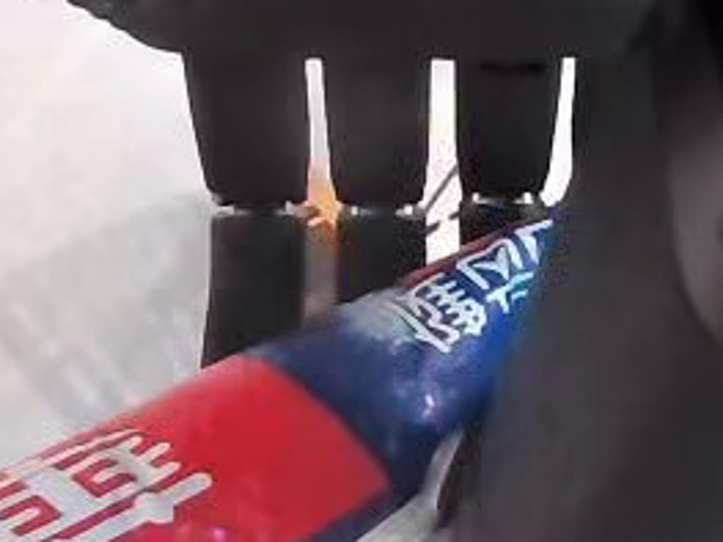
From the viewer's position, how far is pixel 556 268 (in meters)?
0.069

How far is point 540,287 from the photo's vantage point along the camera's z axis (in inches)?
2.87

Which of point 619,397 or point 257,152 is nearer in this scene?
point 619,397

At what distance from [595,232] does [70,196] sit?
0.377 m

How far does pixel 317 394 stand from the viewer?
0.100 meters

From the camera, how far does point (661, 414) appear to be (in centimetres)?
6.0

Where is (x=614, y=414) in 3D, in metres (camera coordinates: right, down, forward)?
(0.020, 0.012, 0.064)

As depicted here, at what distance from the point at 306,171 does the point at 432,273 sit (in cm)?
3.5

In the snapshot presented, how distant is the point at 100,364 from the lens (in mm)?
450

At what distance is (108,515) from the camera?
88mm

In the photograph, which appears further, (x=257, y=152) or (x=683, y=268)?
(x=257, y=152)

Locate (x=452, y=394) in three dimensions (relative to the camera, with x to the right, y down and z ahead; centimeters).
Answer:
(1.1, 1.5, 10.1)

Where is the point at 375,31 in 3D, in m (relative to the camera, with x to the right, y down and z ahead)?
(0.001, -0.018, 0.062)

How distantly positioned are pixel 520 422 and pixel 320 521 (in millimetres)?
27

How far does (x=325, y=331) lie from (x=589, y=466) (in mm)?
46

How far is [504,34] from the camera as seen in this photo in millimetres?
61

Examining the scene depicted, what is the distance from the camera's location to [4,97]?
0.378 meters

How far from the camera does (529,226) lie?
12.3 centimetres

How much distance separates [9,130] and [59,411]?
150 millimetres

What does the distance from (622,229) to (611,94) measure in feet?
0.034
